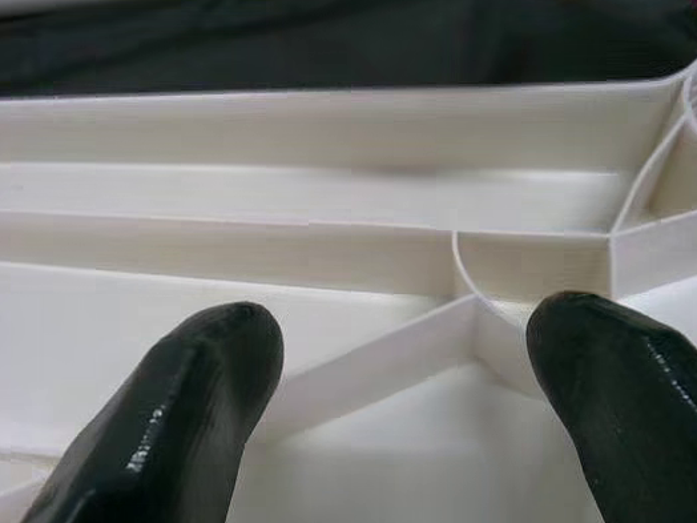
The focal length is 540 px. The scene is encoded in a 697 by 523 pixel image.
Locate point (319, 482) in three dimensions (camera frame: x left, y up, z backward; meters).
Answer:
(0.006, -0.049, -0.120)

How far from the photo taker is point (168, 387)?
0.214ft

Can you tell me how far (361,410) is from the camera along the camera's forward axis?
0.129 m

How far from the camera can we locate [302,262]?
0.154 meters

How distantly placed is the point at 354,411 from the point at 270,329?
4.3cm

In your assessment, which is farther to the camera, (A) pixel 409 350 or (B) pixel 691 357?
(A) pixel 409 350

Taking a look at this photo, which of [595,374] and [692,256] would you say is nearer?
[595,374]

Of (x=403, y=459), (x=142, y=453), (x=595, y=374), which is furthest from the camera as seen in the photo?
(x=403, y=459)

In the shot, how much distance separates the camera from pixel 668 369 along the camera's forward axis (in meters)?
0.065

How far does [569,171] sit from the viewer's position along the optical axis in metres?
0.164

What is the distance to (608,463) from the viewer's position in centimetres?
7.4

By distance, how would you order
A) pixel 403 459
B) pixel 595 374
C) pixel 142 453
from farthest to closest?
pixel 403 459 → pixel 595 374 → pixel 142 453

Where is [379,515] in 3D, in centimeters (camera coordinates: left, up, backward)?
(-0.7, -5.4, -11.3)

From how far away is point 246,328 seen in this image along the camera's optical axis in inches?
3.39

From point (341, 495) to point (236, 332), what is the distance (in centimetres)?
5.6

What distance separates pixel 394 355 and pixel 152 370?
6.3 centimetres

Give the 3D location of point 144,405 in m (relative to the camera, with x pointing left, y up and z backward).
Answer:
(0.024, -0.017, -0.064)

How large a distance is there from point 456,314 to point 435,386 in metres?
0.021

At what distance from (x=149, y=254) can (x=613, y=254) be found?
0.435 ft

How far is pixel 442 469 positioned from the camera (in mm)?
116

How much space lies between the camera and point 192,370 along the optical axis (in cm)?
6.8

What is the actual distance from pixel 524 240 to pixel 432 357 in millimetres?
35
